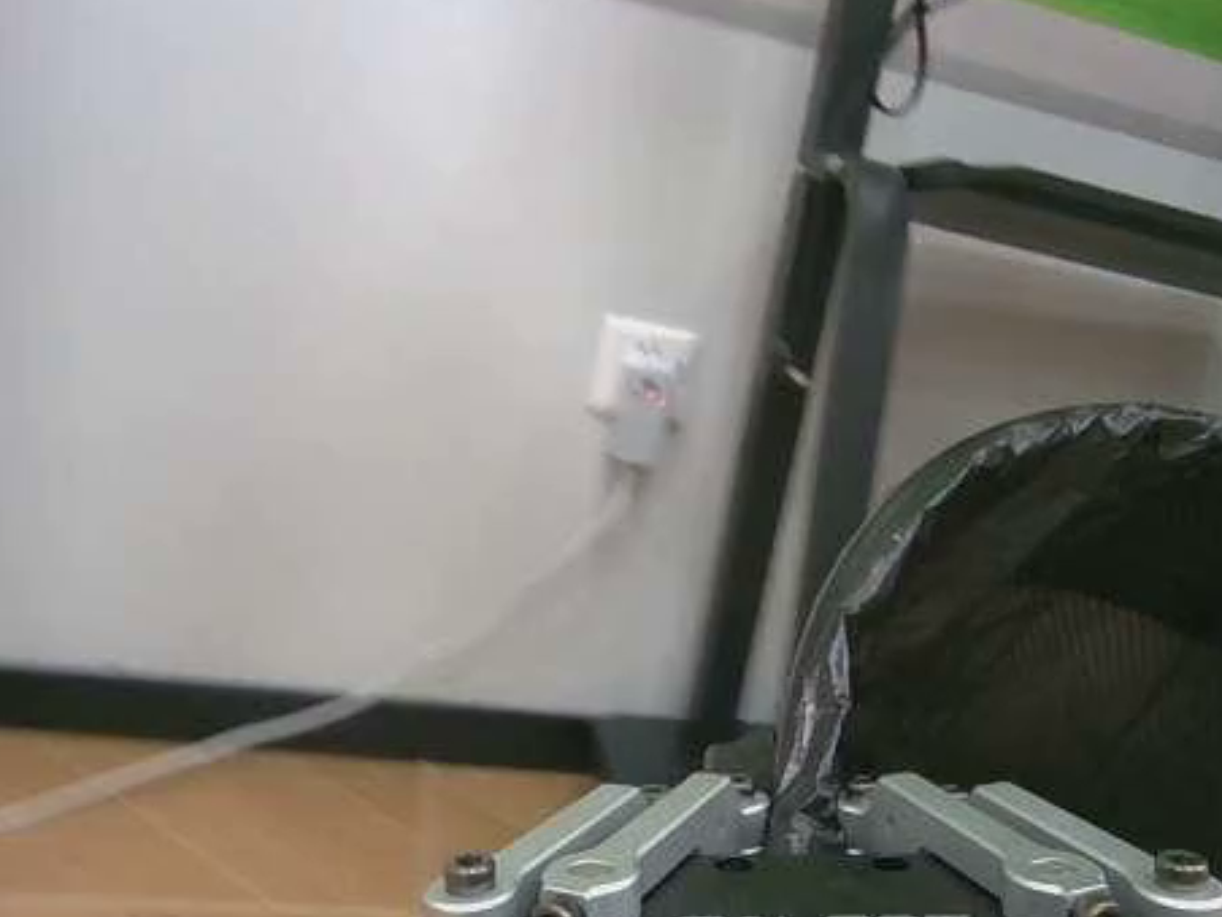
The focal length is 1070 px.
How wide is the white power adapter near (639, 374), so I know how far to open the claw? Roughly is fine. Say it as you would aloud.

eight centimetres

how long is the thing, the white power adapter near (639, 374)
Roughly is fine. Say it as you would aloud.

thirteen centimetres

